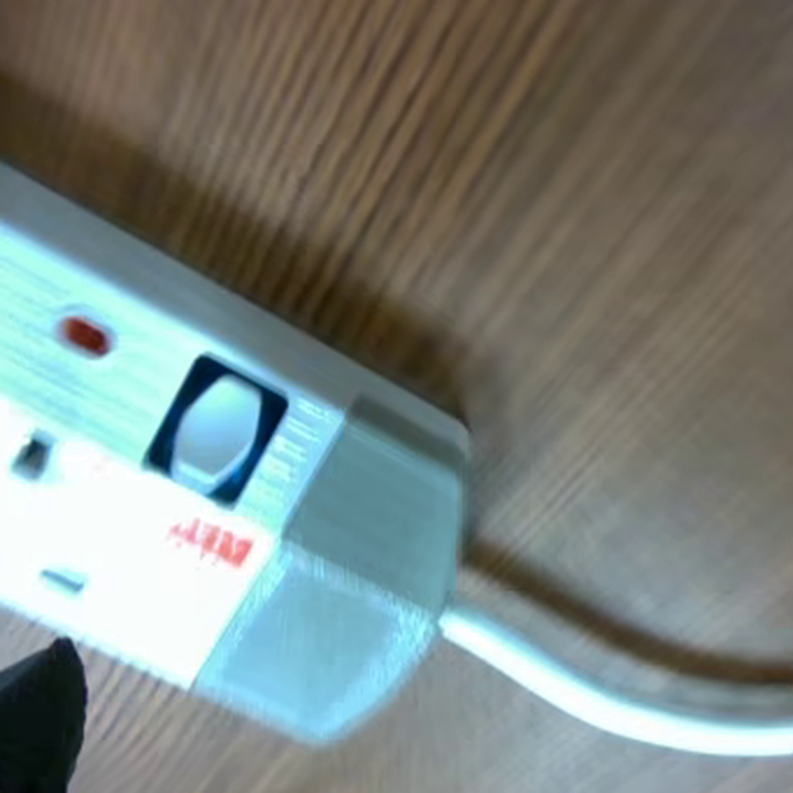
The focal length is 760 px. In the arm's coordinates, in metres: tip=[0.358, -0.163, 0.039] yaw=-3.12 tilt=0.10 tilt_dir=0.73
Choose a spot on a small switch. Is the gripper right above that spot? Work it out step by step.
Small switch: pixel (217, 431)
Going straight down, the gripper lands at: (463, 529)
Gap right in the image ≈ -0.038 m
Gap up in the image ≈ 0.019 m
Image right, in the arm's axes = (cos(yaw), sin(yaw)) = (cos(-3.12), sin(-3.12)) = (-1.000, -0.022)
Image up, in the arm's axes = (-sin(yaw), cos(yaw)) = (0.022, -1.000)
Move = gap right × image right + gap up × image up = -0.038 × (-1.000, -0.022) + 0.019 × (0.022, -1.000) = (0.038, -0.018) m
Target = tip + move = (0.358, -0.163) + (0.038, -0.018) = (0.396, -0.181) m
Distance to move = √(0.038² + (-0.018)²) = 0.042 m
Lined up (within 0.02 m)? 0.042 ≥ 0.02, so no
